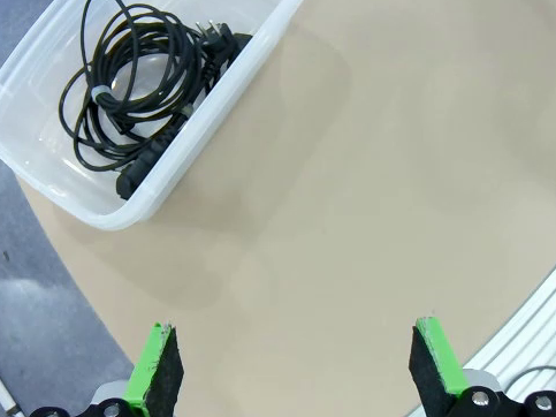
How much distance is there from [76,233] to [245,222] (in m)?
0.189

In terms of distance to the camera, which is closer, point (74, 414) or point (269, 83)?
point (269, 83)

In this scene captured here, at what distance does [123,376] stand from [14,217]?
689 mm

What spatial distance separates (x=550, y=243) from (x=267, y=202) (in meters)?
0.353

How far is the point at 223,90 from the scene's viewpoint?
345mm

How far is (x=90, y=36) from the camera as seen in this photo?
1.378 feet

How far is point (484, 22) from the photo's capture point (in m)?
0.488

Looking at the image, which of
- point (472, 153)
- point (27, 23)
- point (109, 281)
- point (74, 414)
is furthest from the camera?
point (27, 23)

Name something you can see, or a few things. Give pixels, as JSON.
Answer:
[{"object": "clear plastic bin", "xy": [264, 25]}]

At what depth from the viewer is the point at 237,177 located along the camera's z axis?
440 millimetres

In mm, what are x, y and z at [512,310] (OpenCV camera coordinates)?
(275, 118, 426)

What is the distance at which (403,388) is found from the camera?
1.339 ft

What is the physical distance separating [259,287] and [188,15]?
0.328 m

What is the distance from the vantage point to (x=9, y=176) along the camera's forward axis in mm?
1328

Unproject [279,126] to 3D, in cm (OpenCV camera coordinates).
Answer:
(0.1, -9.0, 45.1)

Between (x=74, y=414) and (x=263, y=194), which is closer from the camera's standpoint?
(x=263, y=194)

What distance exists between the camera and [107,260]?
0.421 metres

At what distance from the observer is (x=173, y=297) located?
41.7 cm
